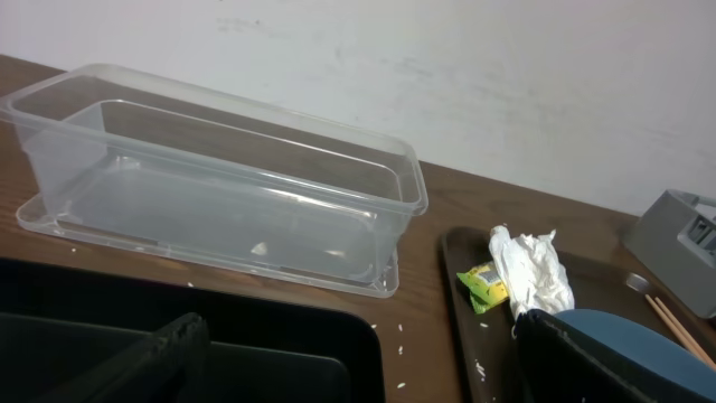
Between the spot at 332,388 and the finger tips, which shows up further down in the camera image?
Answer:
The spot at 332,388 is further down in the camera image.
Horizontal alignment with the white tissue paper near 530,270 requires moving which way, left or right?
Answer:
Hmm, right.
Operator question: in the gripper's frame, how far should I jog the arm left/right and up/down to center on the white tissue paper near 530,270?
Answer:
Go 169 mm right and 146 mm down.
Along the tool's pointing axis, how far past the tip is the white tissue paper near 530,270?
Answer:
Looks like 223 mm.
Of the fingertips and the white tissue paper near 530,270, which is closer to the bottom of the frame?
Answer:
The fingertips are closer to the bottom edge than the white tissue paper near 530,270.
